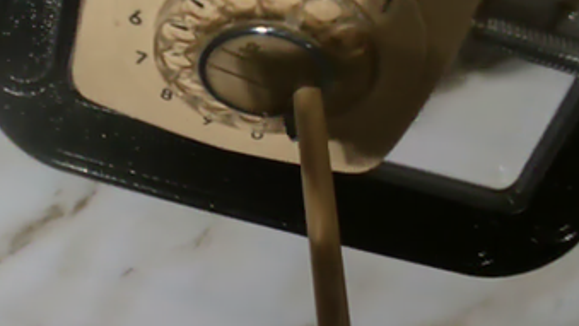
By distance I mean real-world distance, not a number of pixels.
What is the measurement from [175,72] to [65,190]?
0.130m

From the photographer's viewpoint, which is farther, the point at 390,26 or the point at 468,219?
the point at 468,219

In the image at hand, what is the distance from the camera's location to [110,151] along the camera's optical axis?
35.9cm

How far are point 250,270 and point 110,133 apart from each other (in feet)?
0.353

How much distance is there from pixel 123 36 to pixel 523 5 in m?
0.178

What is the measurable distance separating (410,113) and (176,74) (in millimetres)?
88

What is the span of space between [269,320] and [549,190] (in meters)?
0.157

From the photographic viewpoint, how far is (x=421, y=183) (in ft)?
1.248

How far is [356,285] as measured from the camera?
41.4cm

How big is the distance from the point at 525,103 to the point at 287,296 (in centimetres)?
15.3

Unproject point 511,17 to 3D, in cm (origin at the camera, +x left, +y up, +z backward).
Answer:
(-9.1, 6.0, -33.6)

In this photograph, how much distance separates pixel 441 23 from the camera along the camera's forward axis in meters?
0.258

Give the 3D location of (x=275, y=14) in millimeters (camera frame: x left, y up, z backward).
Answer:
(5, 48, -250)

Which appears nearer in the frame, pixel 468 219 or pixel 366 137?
pixel 366 137

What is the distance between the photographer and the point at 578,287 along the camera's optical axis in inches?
16.60

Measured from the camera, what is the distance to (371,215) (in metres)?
0.383

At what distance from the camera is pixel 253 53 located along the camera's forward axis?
10.20 inches

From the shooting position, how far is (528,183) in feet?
1.256

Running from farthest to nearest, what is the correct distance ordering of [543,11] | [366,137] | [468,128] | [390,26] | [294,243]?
[294,243]
[468,128]
[543,11]
[366,137]
[390,26]

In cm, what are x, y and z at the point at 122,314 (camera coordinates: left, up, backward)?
(9.2, -8.4, -41.5)

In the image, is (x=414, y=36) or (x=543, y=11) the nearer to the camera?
(x=414, y=36)

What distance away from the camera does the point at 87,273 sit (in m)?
0.401

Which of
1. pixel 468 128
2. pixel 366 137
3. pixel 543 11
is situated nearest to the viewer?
pixel 366 137
